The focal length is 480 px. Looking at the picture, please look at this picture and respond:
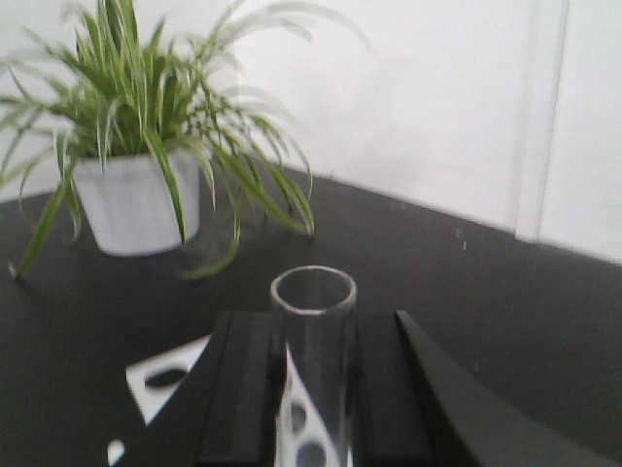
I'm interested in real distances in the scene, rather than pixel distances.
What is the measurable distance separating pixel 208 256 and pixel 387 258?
0.227 meters

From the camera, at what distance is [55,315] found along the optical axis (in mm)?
497

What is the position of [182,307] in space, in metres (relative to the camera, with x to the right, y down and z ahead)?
(-0.133, 0.092, 0.505)

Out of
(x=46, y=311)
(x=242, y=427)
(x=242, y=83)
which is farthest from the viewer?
(x=242, y=83)

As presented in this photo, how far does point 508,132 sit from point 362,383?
1.976 ft

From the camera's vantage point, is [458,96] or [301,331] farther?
[458,96]

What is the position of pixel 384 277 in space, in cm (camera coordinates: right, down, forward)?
(8.6, 6.6, 54.9)

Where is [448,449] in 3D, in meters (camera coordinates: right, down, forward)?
(0.020, 0.033, 0.070)

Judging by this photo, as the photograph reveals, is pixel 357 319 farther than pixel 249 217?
No

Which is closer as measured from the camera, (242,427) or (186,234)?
(242,427)

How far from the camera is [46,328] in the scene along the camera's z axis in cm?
47.6

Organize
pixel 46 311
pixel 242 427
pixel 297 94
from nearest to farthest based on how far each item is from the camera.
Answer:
pixel 242 427
pixel 46 311
pixel 297 94

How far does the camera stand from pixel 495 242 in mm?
625

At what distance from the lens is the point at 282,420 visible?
104 millimetres

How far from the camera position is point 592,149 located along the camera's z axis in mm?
548

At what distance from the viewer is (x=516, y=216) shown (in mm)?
644

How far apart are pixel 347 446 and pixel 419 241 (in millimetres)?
555

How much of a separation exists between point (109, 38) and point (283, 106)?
1.447 ft

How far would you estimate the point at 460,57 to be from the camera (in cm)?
65.0

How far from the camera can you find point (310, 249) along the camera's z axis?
62.7cm

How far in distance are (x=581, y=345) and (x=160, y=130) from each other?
0.496 metres

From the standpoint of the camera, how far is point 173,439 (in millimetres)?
73

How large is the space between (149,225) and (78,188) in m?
0.097
